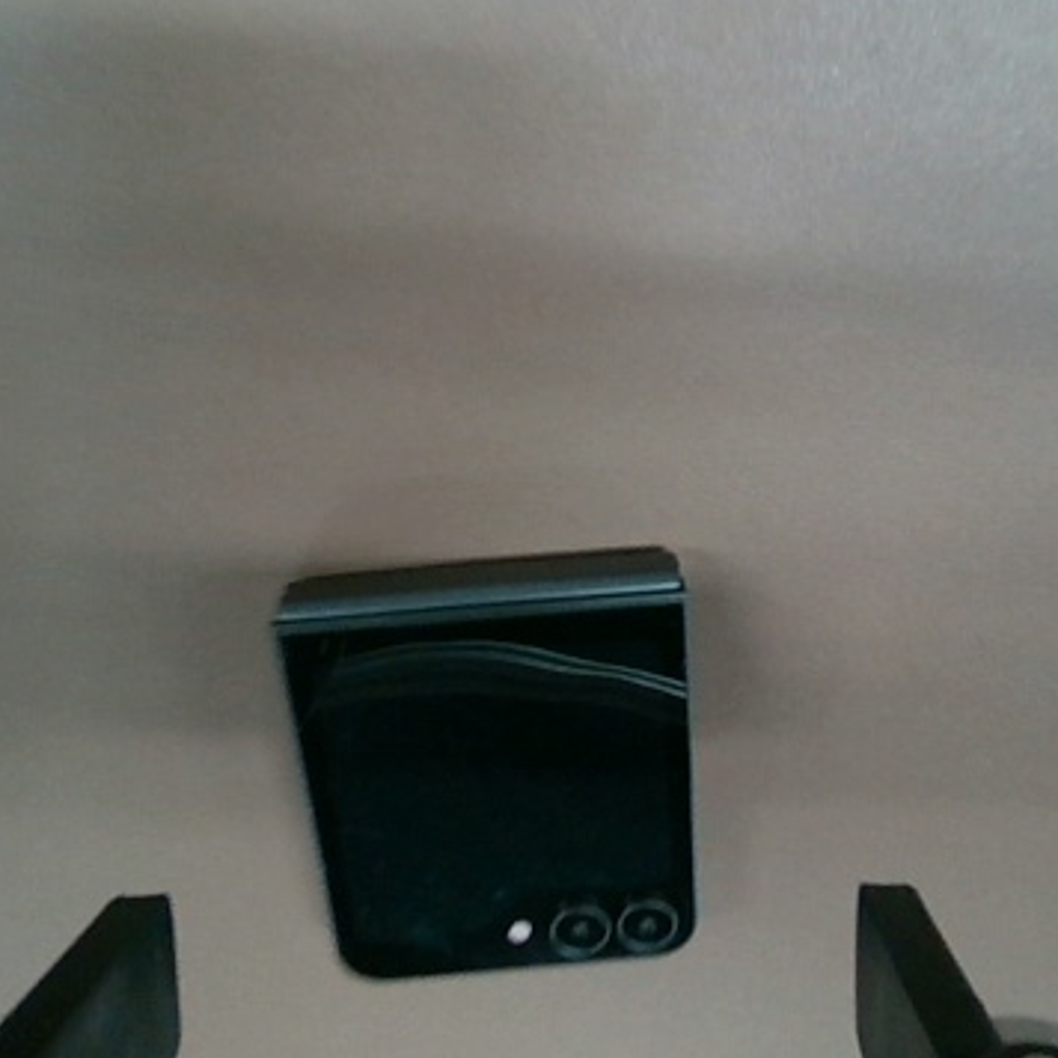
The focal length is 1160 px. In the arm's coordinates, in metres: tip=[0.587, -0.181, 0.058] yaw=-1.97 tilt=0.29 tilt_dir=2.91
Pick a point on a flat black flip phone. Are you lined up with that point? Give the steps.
Flat black flip phone: at (491, 762)
Where the gripper would land: (523, 720)
Error right in the picture ≈ -0.006 m
Error up in the picture ≈ -0.008 m
Picture right, in the arm's axes = (cos(yaw), sin(yaw)) = (cos(-1.97), sin(-1.97)) = (-0.389, -0.921)
Picture up, in the arm's axes = (-sin(yaw), cos(yaw)) = (0.921, -0.389)
Move = error right × picture right + error up × picture up = -0.006 × (-0.389, -0.921) + (-0.008) × (0.921, -0.389) = (-0.005, 0.009) m
Goal = tip + move = (0.587, -0.181) + (-0.005, 0.009) = (0.582, -0.172) m
Distance to move = √((-0.005)² + 0.009²) = 0.010 m
Lined up (within 0.02 m)? 0.010 < 0.02, so yes
